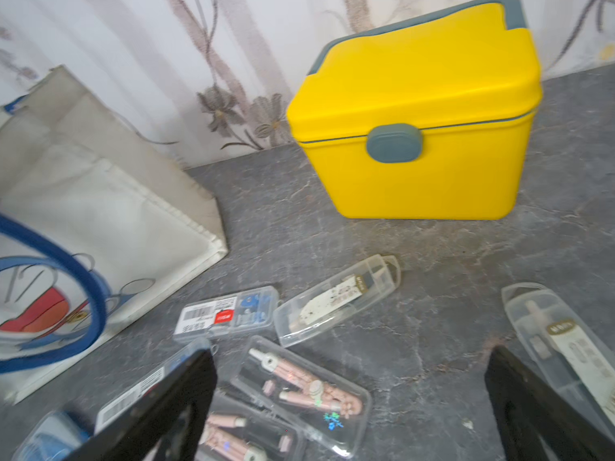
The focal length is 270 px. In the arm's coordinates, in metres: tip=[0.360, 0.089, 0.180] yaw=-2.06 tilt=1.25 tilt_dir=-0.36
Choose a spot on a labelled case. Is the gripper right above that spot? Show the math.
Labelled case: pixel (319, 402)
Spot straight below the gripper: (419, 435)
Error right in the picture: about -0.078 m
Error up in the picture: about 0.021 m
Picture right, in the arm's axes = (cos(yaw), sin(yaw)) = (cos(-2.06), sin(-2.06)) = (-0.470, -0.883)
Picture up, in the arm's axes = (-sin(yaw), cos(yaw)) = (0.883, -0.470)
Move = error right * picture right + error up * picture up = -0.078 * (-0.470, -0.883) + 0.021 * (0.883, -0.470) = (0.055, 0.059) m
Goal = tip + move = (0.360, 0.089) + (0.055, 0.059) = (0.415, 0.148) m
Length of the move = sqrt(0.055^2 + 0.059^2) = 0.081 m
Lined up (within 0.02 m)? 0.081 >= 0.02, so no
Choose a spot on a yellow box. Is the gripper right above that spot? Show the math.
Yellow box: pixel (414, 106)
Spot straight below the gripper: (419, 435)
Error right in the picture: about 0.048 m
Error up in the picture: about 0.169 m
Picture right, in the arm's axes = (cos(yaw), sin(yaw)) = (cos(-2.06), sin(-2.06)) = (-0.470, -0.883)
Picture up, in the arm's axes = (-sin(yaw), cos(yaw)) = (0.883, -0.470)
Move = error right * picture right + error up * picture up = 0.048 * (-0.470, -0.883) + 0.169 * (0.883, -0.470) = (0.127, -0.122) m
Goal = tip + move = (0.360, 0.089) + (0.127, -0.122) = (0.487, -0.033) m
Length of the move = sqrt(0.127^2 + (-0.122)^2) = 0.176 m
Lined up (within 0.02 m)? 0.176 >= 0.02, so no
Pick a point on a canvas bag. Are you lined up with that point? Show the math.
Canvas bag: pixel (63, 172)
Spot straight below the gripper: (419, 435)
Error right in the picture: about -0.268 m
Error up in the picture: about 0.167 m
Picture right, in the arm's axes = (cos(yaw), sin(yaw)) = (cos(-2.06), sin(-2.06)) = (-0.470, -0.883)
Picture up, in the arm's axes = (-sin(yaw), cos(yaw)) = (0.883, -0.470)
Move = error right * picture right + error up * picture up = -0.268 * (-0.470, -0.883) + 0.167 * (0.883, -0.470) = (0.273, 0.158) m
Goal = tip + move = (0.360, 0.089) + (0.273, 0.158) = (0.633, 0.247) m
Length of the move = sqrt(0.273^2 + 0.158^2) = 0.315 m
Lined up (within 0.02 m)? 0.315 >= 0.02, so no
